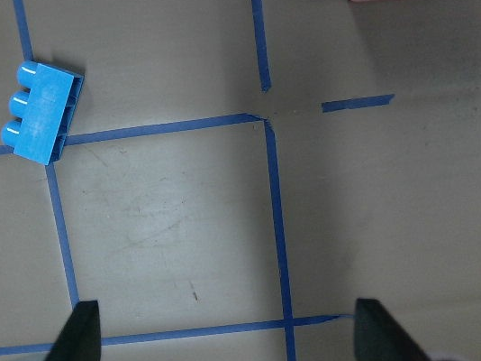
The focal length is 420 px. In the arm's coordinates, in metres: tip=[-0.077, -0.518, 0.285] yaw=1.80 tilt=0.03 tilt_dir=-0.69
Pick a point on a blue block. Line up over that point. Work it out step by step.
Blue block: pixel (43, 107)
Going straight down, the gripper lands at: (217, 171)
Error right in the image: about -0.170 m
Error up in the image: about 0.073 m
Image right, in the arm's axes = (cos(yaw), sin(yaw)) = (cos(1.80), sin(1.80)) = (-0.227, 0.974)
Image up, in the arm's axes = (-sin(yaw), cos(yaw)) = (-0.974, -0.227)
Move = error right * image right + error up * image up = -0.170 * (-0.227, 0.974) + 0.073 * (-0.974, -0.227) = (-0.033, -0.182) m
Goal = tip + move = (-0.077, -0.518) + (-0.033, -0.182) = (-0.110, -0.700) m
Distance to move = sqrt((-0.033)^2 + (-0.182)^2) = 0.185 m
Already lined up (within 0.02 m)? 0.185 >= 0.02, so no
